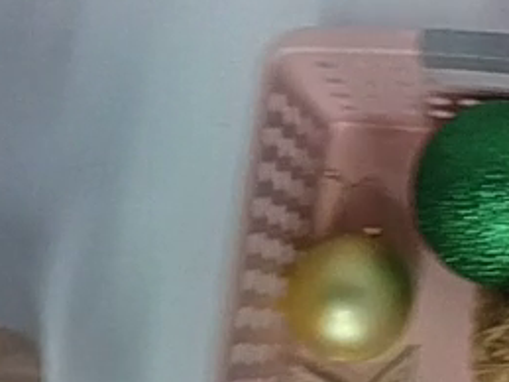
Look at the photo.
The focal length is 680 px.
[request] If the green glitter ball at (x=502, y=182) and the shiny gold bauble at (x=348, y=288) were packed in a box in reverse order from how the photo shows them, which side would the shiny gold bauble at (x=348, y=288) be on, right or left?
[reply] right
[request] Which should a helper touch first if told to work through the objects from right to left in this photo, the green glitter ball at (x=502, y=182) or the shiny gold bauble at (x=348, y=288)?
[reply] the green glitter ball
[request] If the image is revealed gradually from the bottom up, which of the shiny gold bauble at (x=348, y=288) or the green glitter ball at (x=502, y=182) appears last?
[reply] the green glitter ball
